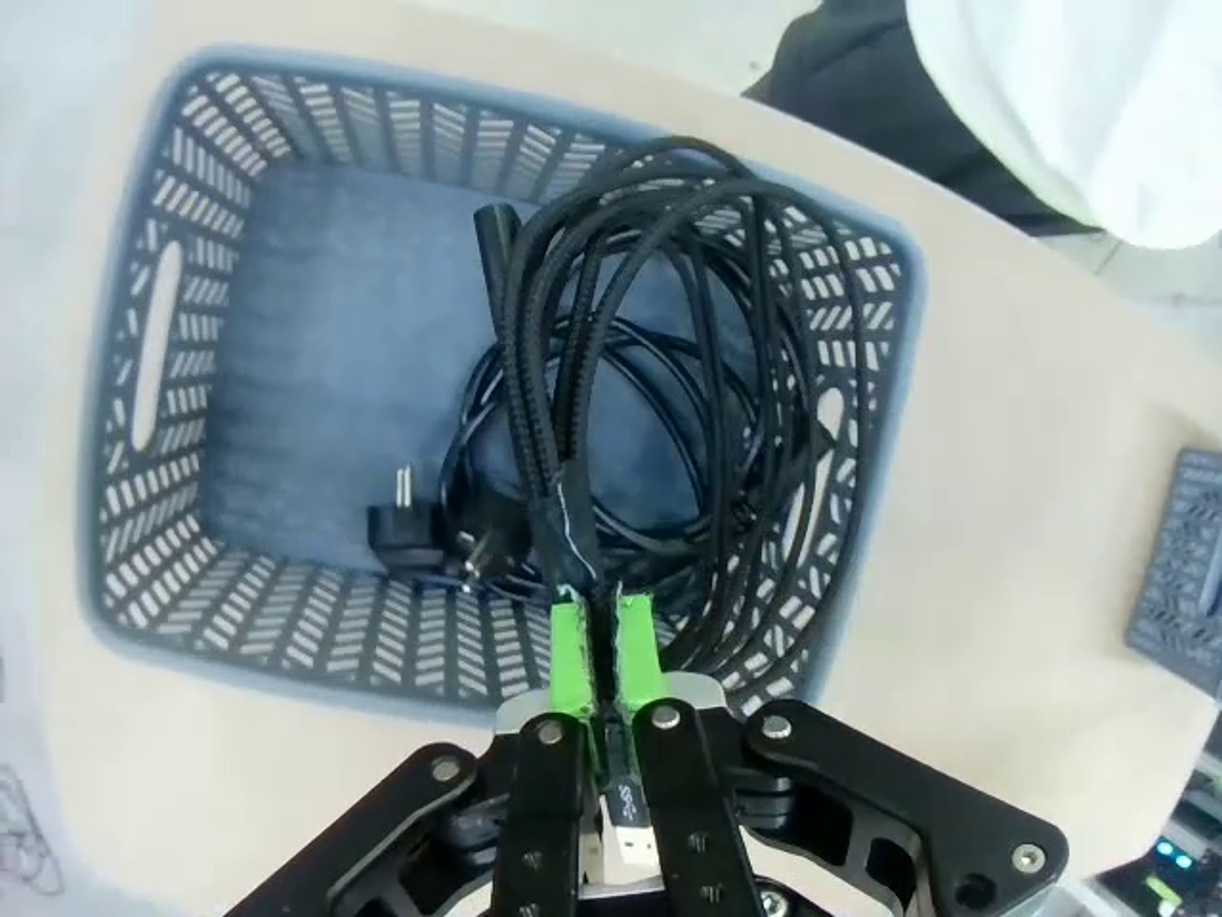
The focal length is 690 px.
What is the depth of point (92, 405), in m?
0.19
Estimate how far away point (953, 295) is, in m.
0.40
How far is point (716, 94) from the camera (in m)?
0.35
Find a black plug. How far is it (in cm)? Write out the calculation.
Pixel: (405, 543)
Edge pixels: (368, 532), (435, 516)
Apparent size = √((435 − 368)² + (532 − 516)²) = 69 px
Physical size ≈ 3.3 cm
Distance from the camera = focal length × physical size ÷ apparent size = 690 × 3.3 ÷ 69 = 33.0 cm
